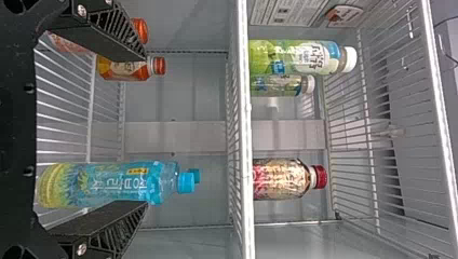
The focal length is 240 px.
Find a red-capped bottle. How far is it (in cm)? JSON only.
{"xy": [281, 179], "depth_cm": 35.1}
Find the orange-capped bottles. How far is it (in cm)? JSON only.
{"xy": [125, 70], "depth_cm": 46.9}
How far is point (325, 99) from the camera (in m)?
0.657
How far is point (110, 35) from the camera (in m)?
0.138
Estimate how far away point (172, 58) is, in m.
0.663
